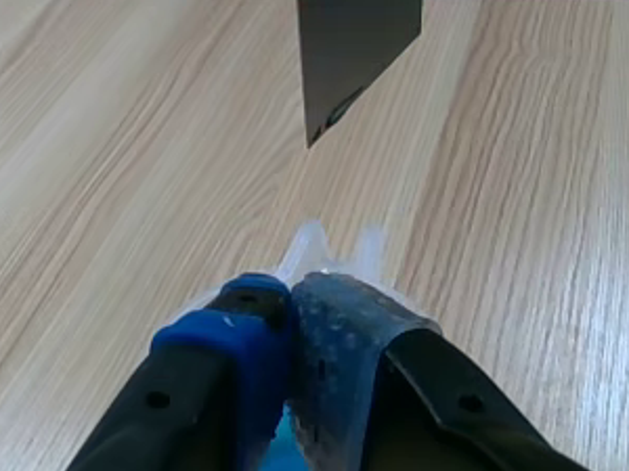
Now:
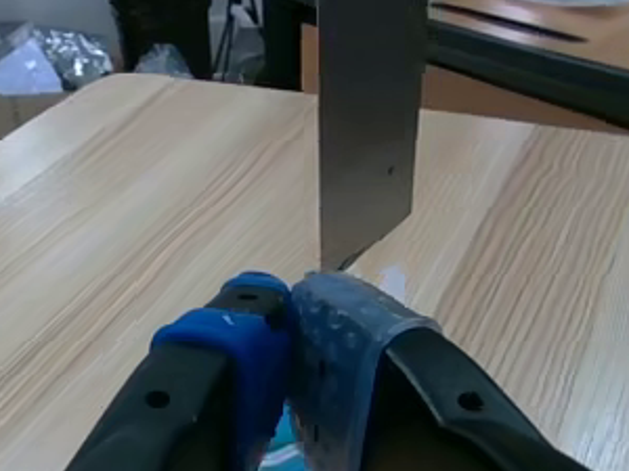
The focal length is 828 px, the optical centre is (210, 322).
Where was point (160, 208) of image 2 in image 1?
[75, 152]
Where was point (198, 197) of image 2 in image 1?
[116, 133]
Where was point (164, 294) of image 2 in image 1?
[95, 262]
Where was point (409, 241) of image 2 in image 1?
[367, 159]
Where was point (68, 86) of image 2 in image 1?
out of view
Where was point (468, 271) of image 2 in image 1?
[439, 188]
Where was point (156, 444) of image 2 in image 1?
on the gripper
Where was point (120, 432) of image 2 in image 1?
on the gripper
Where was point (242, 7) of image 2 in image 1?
out of view
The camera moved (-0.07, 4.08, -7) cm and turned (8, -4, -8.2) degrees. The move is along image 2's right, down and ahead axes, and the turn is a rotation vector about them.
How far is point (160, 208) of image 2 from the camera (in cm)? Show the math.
Match in image 1: (75, 152)
Lens distortion: small
Corrected for the turn = (75, 152) rotated by (-8, 4, 8.2) degrees = (152, 258)
Shift in y = 258 - 208 = 50 px
Pixels from centre = 258 - 322 = -64 px
Depth = (focal length * move down - pixels from centre * move ahead) / shift = (828 * 4.08 - (-64) * (-7)) / 50 = (3378.24 - 448) / 50 = 2930.24 / 50 = 58.6 cm
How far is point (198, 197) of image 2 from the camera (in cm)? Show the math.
Match in image 1: (116, 133)
Lens distortion: small
Corrected for the turn = (116, 133) rotated by (-8, 4, 8.2) degrees = (195, 245)
Shift in y = 245 - 197 = 48 px
Pixels from centre = 245 - 322 = -77 px
Depth = (focal length * move down - pixels from centre * move ahead) / shift = (828 * 4.08 - (-77) * (-7)) / 48 = (3378.24 - 539) / 48 = 2839.24 / 48 = 59.2 cm
